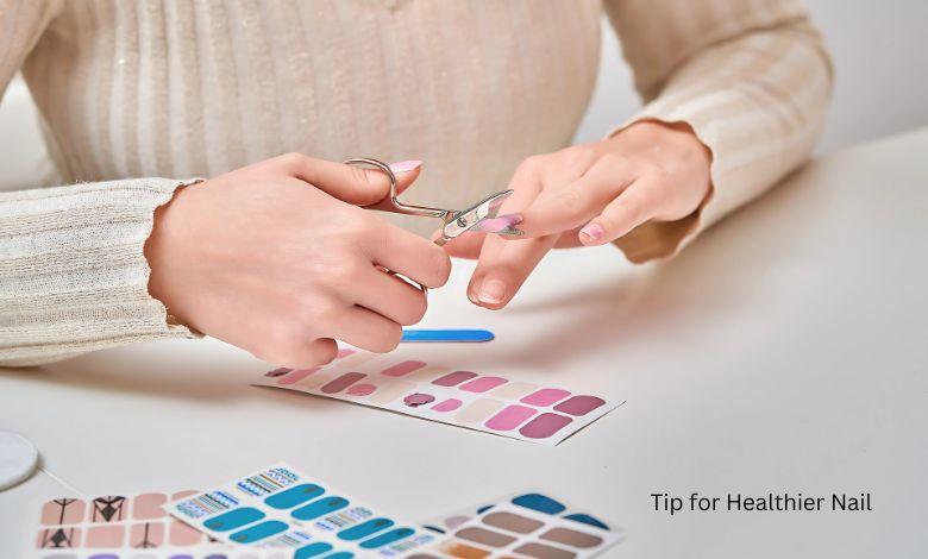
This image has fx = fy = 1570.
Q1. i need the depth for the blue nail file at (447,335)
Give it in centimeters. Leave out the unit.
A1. 67.6

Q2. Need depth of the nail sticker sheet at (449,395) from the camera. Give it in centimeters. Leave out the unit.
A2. 61.8

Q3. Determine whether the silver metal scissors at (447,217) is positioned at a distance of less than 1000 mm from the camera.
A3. Yes.

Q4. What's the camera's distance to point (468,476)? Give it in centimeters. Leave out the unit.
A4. 55.5

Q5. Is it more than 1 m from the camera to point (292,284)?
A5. No.

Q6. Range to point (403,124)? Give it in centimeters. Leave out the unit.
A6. 77.6

